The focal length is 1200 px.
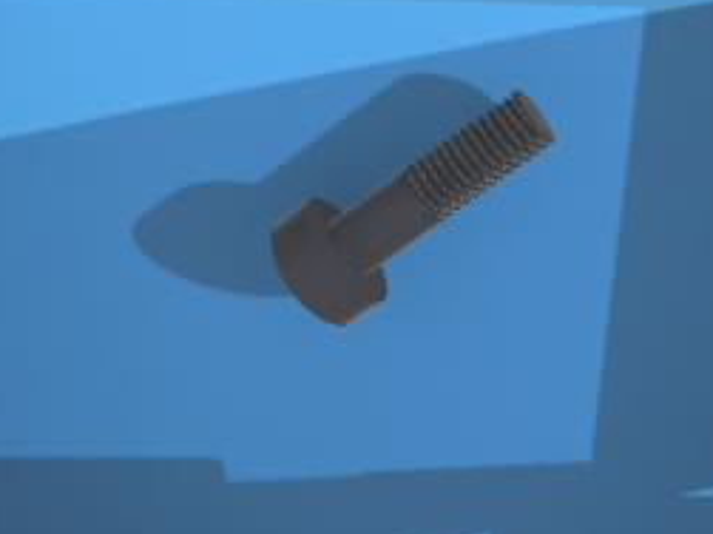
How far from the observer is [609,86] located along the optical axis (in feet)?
0.47

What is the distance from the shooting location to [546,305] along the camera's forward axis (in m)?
0.15

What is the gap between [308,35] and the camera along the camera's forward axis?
0.484 ft

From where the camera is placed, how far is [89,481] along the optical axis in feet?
0.57

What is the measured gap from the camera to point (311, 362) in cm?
16.3

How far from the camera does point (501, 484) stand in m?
0.16

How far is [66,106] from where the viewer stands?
0.513 feet

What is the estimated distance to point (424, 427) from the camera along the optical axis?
0.536ft

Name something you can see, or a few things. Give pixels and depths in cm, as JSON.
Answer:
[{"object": "tray", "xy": [302, 4], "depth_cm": 14.6}, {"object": "bolt", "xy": [396, 214], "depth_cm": 14.1}]
